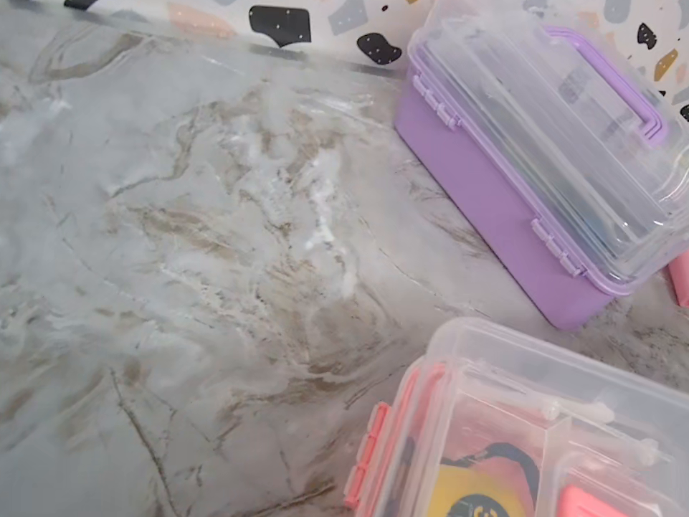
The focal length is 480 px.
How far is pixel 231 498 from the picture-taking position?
10.36 inches

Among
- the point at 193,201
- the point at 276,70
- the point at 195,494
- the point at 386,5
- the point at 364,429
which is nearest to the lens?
the point at 195,494

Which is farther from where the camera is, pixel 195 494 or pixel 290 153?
pixel 290 153

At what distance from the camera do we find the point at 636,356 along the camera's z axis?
383 millimetres

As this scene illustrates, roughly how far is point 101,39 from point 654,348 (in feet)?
1.703

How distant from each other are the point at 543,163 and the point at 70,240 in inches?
12.49

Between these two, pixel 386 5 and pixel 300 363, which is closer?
pixel 300 363

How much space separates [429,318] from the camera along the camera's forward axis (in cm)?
35.8

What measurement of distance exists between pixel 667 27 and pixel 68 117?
0.644 meters

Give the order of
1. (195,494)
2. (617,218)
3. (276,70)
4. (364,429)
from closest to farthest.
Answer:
(195,494) → (364,429) → (617,218) → (276,70)

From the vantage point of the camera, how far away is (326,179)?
41.7cm

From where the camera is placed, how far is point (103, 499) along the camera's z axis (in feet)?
0.832

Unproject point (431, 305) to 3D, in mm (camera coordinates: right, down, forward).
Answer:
(69, 35, 366)

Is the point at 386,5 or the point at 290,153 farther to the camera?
the point at 386,5

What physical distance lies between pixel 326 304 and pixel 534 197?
0.171 meters

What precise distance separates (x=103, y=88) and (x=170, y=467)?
273 millimetres

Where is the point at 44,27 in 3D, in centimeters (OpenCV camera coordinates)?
(-21.2, -15.3, 43.8)

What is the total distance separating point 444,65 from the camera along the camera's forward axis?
0.397 metres

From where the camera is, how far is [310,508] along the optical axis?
26.5 centimetres

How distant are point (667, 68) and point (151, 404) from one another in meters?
0.714

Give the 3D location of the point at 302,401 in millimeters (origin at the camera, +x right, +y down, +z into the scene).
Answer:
(-25, 85, 302)

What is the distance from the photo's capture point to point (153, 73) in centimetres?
43.8

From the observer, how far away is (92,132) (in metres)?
0.390
